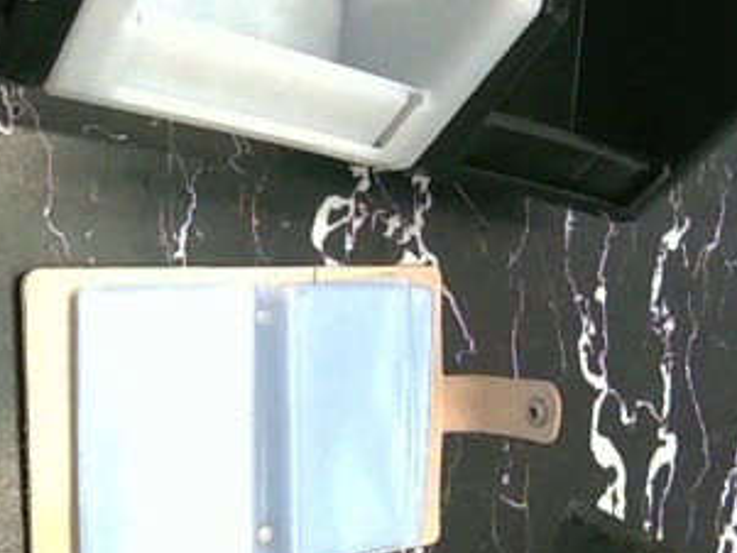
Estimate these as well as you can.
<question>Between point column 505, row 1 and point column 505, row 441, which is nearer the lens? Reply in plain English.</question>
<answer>Point column 505, row 1 sits closer.</answer>
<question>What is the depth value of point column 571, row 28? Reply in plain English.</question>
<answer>I'd estimate 40.7 centimeters.</answer>
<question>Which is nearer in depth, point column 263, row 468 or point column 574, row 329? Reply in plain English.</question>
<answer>The closer one is point column 263, row 468.</answer>
